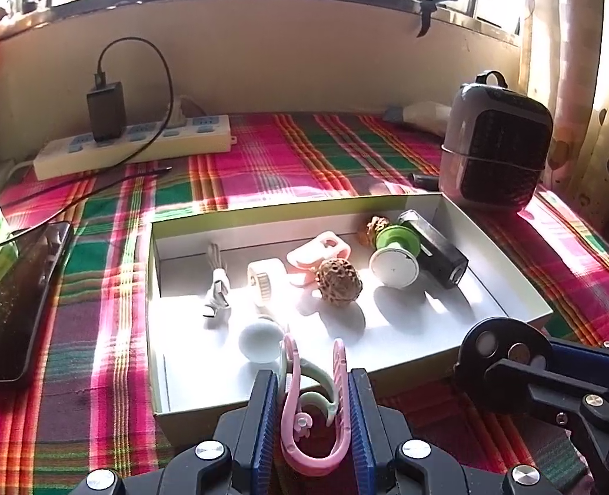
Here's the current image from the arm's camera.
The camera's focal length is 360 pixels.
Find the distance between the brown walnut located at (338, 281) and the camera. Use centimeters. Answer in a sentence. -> Measured from the camera, the brown walnut located at (338, 281) is 21.8 cm away.
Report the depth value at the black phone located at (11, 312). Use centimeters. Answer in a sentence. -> Looking through the camera, the black phone located at (11, 312) is about 18.9 cm away.
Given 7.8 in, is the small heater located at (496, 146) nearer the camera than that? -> No.
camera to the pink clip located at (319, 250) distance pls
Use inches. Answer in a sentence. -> From the lens, the pink clip located at (319, 250) is about 9.6 in away.
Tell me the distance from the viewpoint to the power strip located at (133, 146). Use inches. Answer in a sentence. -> The power strip located at (133, 146) sits 15.0 in from the camera.
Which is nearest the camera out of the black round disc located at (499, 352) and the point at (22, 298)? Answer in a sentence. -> Between the point at (22, 298) and the black round disc located at (499, 352), the nearer to the camera turns out to be the black round disc located at (499, 352).
